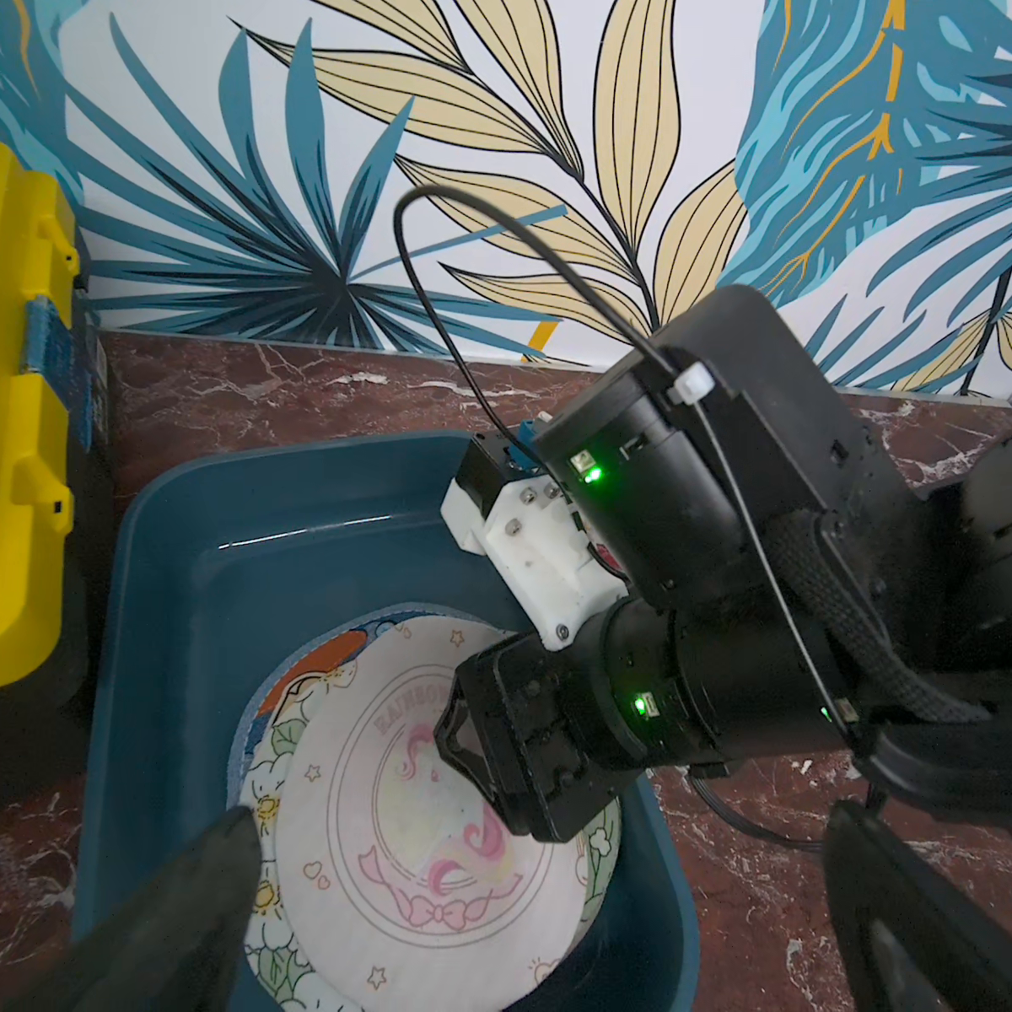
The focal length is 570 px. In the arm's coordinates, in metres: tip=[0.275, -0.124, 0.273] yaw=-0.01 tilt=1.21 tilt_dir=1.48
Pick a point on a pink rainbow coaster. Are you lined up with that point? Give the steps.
Pink rainbow coaster: at (397, 840)
Where the gripper would land, going straight down: (427, 970)
Gap right in the image ≈ -0.023 m
Gap up in the image ≈ 0.051 m
Image right, in the arm's axes = (cos(yaw), sin(yaw)) = (cos(-0.01), sin(-0.01)) = (1.000, -0.010)
Image up, in the arm's axes = (-sin(yaw), cos(yaw)) = (0.010, 1.000)
Move = gap right × image right + gap up × image up = -0.023 × (1.000, -0.010) + 0.051 × (0.010, 1.000) = (-0.022, 0.051) m
Target = tip + move = (0.275, -0.124) + (-0.022, 0.051) = (0.253, -0.073) m
Length of the move = √((-0.022)² + 0.051²) = 0.056 m
Lined up (within 0.02 m)? 0.056 ≥ 0.02, so no
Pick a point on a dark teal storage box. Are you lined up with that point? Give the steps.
Dark teal storage box: at (169, 612)
Where the gripper would land, going straight down: (427, 970)
Gap right in the image ≈ -0.181 m
Gap up in the image ≈ 0.162 m
Image right, in the arm's axes = (cos(yaw), sin(yaw)) = (cos(-0.01), sin(-0.01)) = (1.000, -0.010)
Image up, in the arm's axes = (-sin(yaw), cos(yaw)) = (0.010, 1.000)
Move = gap right × image right + gap up × image up = -0.181 × (1.000, -0.010) + 0.162 × (0.010, 1.000) = (-0.179, 0.164) m
Target = tip + move = (0.275, -0.124) + (-0.179, 0.164) = (0.096, 0.040) m
Length of the move = √((-0.179)² + 0.164²) = 0.243 m
Lined up (within 0.02 m)? 0.243 ≥ 0.02, so no
